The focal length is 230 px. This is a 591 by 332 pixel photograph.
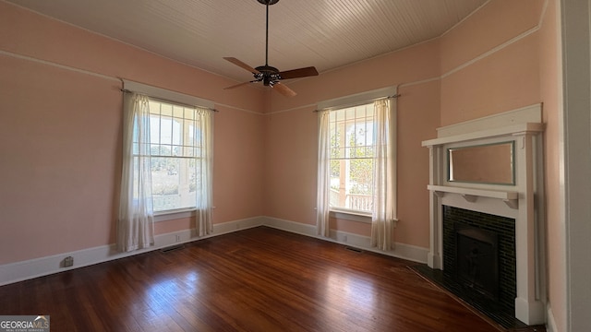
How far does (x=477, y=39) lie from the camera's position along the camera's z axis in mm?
2916

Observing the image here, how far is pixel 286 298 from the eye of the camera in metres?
2.58

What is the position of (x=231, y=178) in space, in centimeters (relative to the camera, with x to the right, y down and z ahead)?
(-147, 29, 532)

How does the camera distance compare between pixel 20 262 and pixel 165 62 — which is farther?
pixel 165 62

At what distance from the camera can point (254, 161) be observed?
19.0 ft

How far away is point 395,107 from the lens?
3904mm

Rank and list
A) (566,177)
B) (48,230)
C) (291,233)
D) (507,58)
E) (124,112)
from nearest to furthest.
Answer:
(566,177), (507,58), (48,230), (124,112), (291,233)

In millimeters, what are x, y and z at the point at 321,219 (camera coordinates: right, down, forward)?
(532, 1093, 4703)

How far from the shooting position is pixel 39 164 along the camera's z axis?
3.04 m

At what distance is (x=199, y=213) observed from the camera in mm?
4645

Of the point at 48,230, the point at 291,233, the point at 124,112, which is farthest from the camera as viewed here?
the point at 291,233

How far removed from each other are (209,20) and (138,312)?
355 cm

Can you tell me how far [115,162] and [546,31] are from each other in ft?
17.9

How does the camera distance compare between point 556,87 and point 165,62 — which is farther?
point 165,62

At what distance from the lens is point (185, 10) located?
294 centimetres

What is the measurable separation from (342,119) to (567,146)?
337 cm

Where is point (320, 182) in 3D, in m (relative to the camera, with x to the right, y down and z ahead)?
(0.52, 0.33, 4.77)

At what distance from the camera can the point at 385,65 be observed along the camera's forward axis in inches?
160

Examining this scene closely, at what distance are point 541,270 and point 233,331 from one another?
2.92 meters

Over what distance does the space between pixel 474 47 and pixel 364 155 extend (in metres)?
2.14

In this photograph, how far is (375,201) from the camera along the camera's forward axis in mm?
4016

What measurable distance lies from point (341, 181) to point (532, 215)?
111 inches
